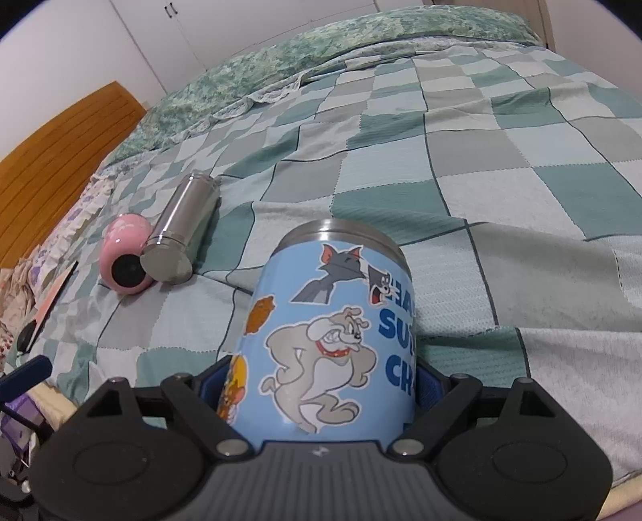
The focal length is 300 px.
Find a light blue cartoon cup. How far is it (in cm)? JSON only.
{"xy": [333, 333], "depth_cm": 8.9}
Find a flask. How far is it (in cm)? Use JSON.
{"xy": [183, 233], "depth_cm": 28.5}
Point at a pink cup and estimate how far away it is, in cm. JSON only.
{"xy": [122, 257], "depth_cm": 28.9}
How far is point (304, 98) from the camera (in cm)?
59.8
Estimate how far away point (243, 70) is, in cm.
84.2
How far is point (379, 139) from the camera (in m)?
0.335
